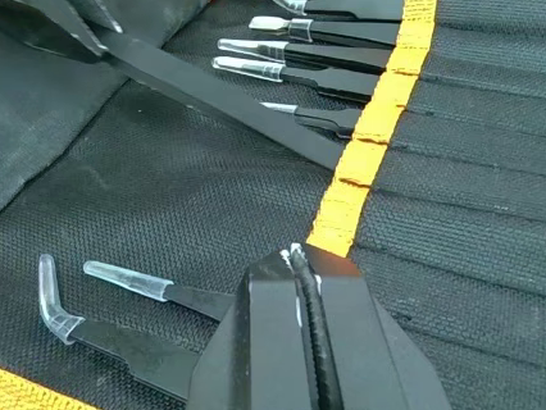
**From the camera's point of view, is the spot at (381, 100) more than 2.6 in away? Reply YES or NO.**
YES

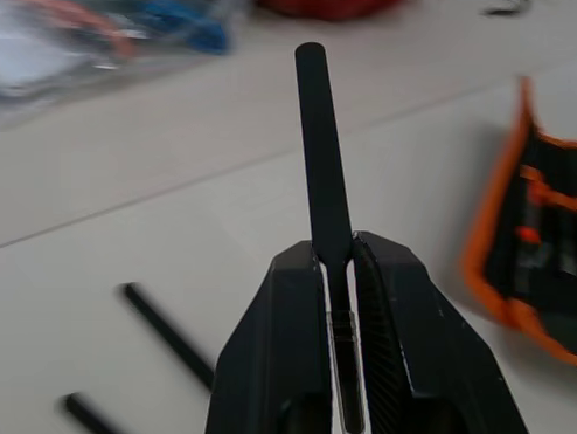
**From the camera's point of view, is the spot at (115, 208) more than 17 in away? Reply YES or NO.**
NO

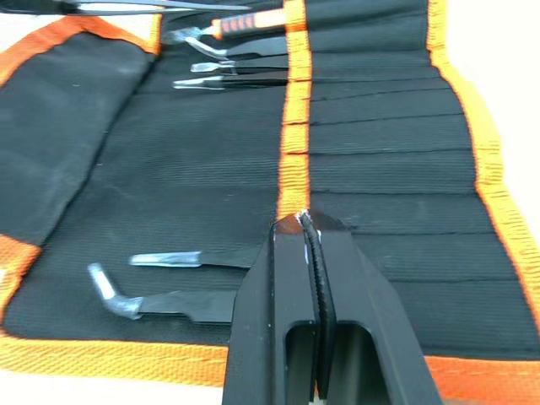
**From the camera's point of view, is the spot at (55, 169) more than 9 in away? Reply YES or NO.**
NO

